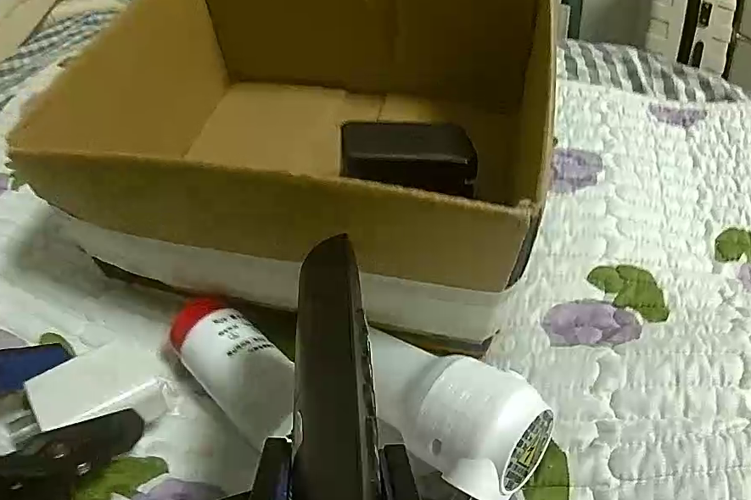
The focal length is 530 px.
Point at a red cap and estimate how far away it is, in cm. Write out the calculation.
Location: (196, 308)
Edges: (169, 338), (214, 298)
Span in the image = √((214 − 169)² + (338 − 298)²) = 60 px
Real span ≈ 2.7 cm
Depth = focal length × real span ÷ span in the image = 530 × 2.7 ÷ 60 = 23.9 cm
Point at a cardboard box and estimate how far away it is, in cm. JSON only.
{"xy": [187, 143], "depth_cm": 32.1}
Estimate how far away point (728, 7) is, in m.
0.952
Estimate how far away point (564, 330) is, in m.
0.224
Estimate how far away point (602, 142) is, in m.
0.289
